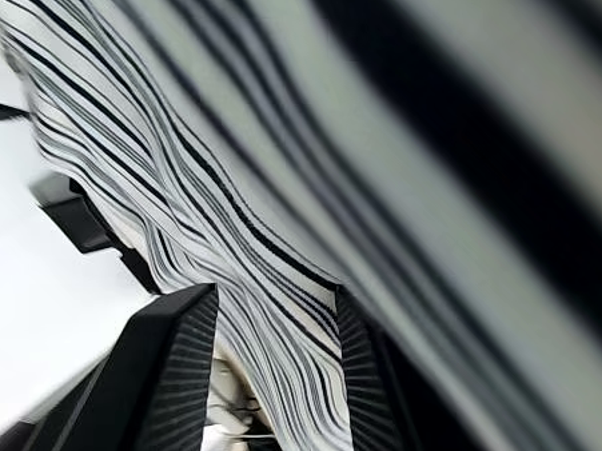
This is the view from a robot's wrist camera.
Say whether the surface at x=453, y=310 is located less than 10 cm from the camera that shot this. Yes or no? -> yes
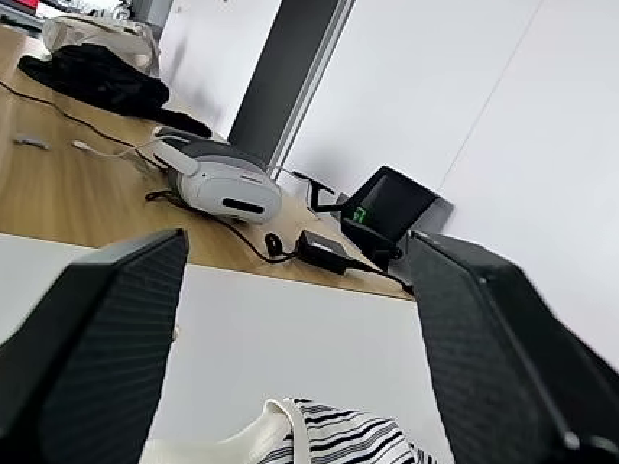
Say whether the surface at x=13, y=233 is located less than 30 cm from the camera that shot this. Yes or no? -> no
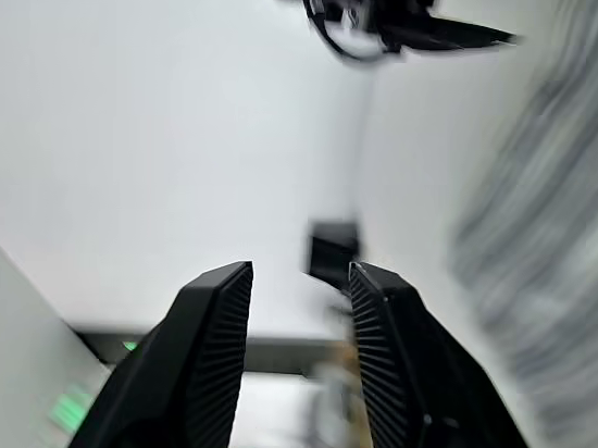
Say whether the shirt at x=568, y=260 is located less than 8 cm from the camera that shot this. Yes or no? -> no
